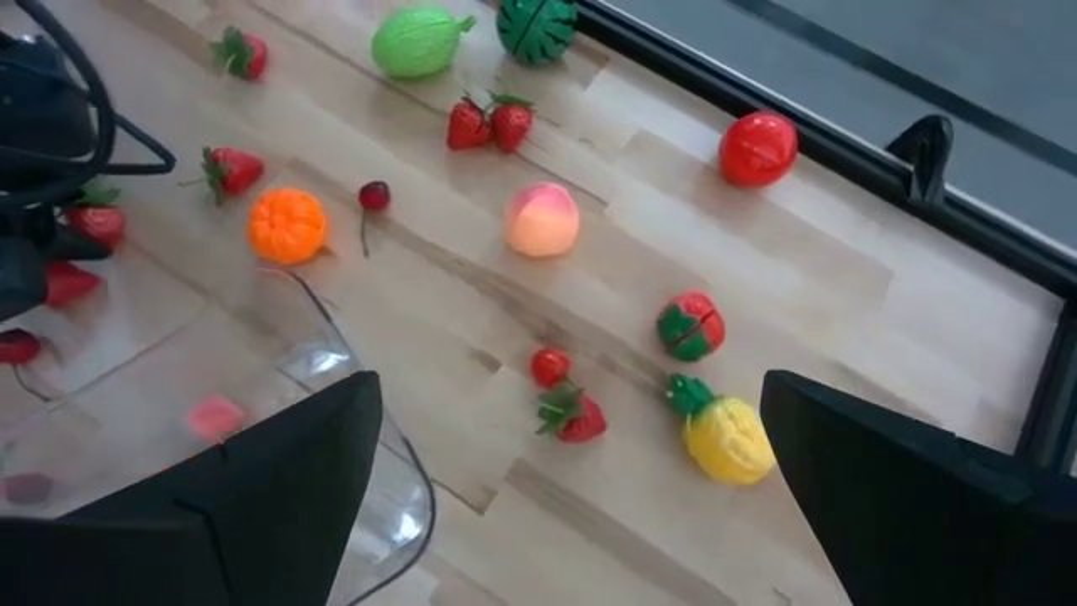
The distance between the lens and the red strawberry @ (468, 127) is 40.3 centimeters.
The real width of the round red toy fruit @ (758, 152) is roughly 5.3 centimeters.
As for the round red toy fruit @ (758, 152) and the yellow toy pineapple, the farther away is the round red toy fruit.
